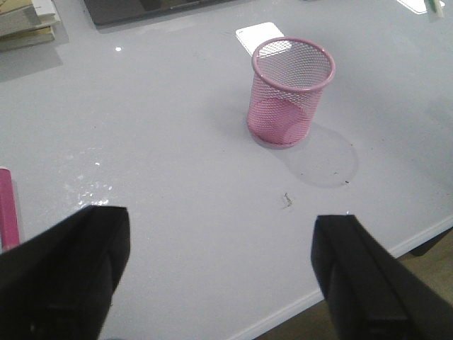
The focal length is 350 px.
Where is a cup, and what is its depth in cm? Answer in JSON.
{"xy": [290, 93], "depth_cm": 35.4}
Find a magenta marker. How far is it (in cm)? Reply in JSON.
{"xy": [8, 216], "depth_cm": 35.2}
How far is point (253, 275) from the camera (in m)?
0.34
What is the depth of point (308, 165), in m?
0.42
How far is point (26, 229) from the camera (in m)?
0.36
